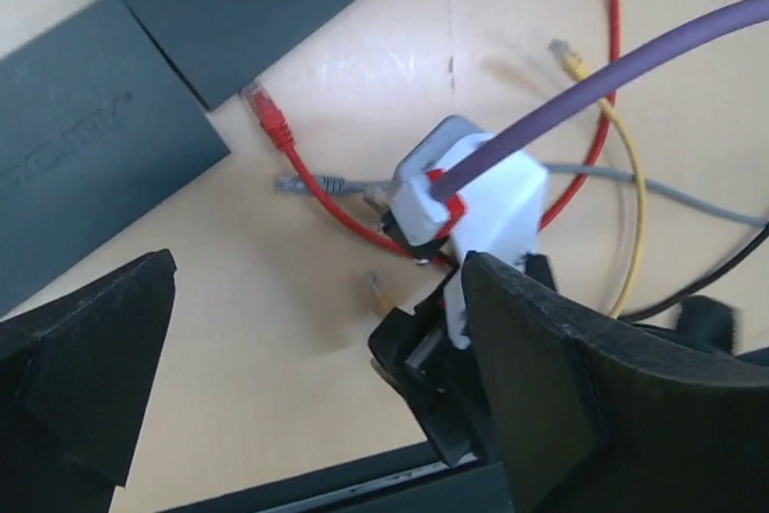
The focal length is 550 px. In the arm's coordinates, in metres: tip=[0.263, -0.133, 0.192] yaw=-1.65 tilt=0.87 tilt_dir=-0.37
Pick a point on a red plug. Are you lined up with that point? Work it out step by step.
Red plug: pixel (263, 104)
Where the gripper would land if lowered vertically: (231, 211)
Gap right in the picture: about 0.018 m
Gap up in the picture: about 0.062 m
Picture right, in the arm's axes = (cos(yaw), sin(yaw)) = (cos(-1.65), sin(-1.65)) = (-0.079, -0.997)
Picture up, in the arm's axes = (-sin(yaw), cos(yaw)) = (0.997, -0.079)
Move = gap right * picture right + gap up * picture up = 0.018 * (-0.079, -0.997) + 0.062 * (0.997, -0.079) = (0.060, -0.023) m
New position = tip + move = (0.263, -0.133) + (0.060, -0.023) = (0.323, -0.156) m
Length of the move = sqrt(0.060^2 + (-0.023)^2) = 0.064 m
Lined up (within 0.02 m)? 0.064 >= 0.02, so no
